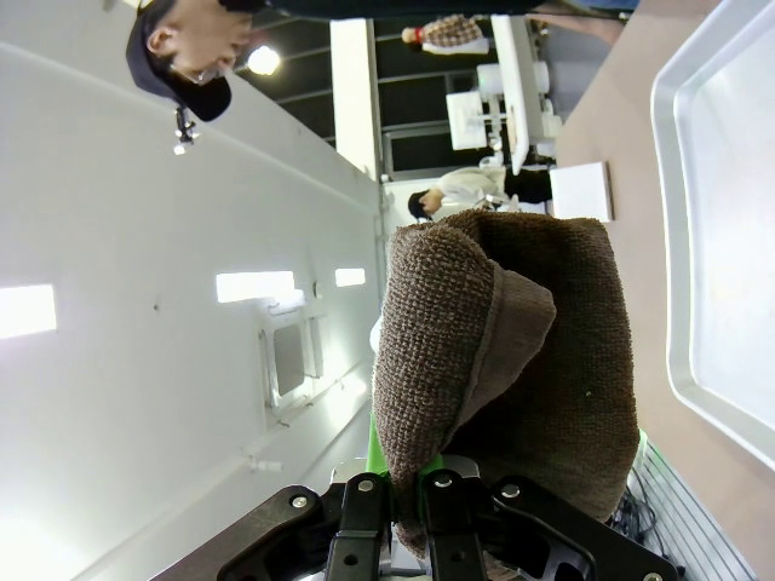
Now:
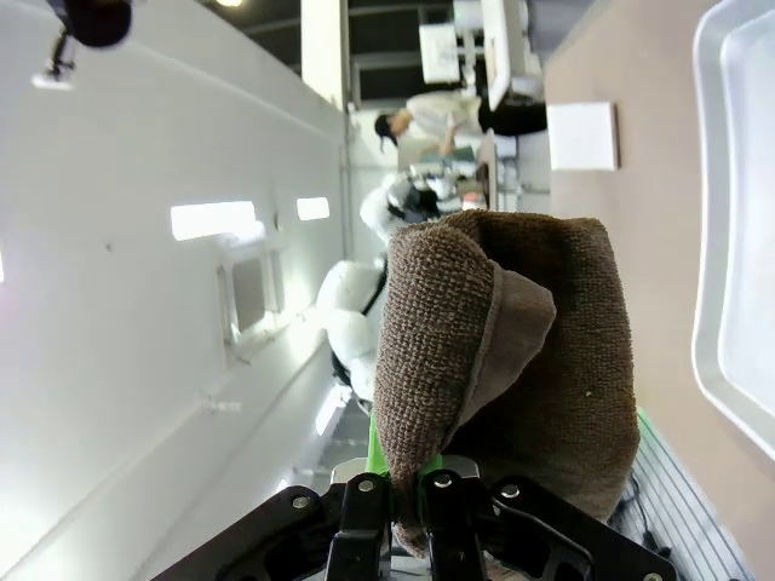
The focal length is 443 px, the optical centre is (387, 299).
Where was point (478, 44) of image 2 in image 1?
[502, 109]
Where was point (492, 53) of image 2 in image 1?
[512, 120]
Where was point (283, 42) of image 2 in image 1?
[317, 116]
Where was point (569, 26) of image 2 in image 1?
[585, 85]
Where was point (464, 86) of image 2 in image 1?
[491, 153]
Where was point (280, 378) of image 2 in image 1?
[319, 441]
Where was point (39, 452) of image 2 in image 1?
[82, 494]
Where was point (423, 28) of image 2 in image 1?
[449, 96]
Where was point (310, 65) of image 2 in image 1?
[343, 137]
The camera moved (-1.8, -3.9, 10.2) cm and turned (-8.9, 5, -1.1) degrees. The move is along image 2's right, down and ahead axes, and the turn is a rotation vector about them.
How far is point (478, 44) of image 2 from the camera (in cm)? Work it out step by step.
Same point in image 1: (502, 109)
Lens distortion: too large to triangulate
Estimated depth ≈ 436.6 cm
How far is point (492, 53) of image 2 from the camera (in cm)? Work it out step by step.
Same point in image 1: (512, 120)
Lens distortion: too large to triangulate
Estimated depth ≈ 178.4 cm
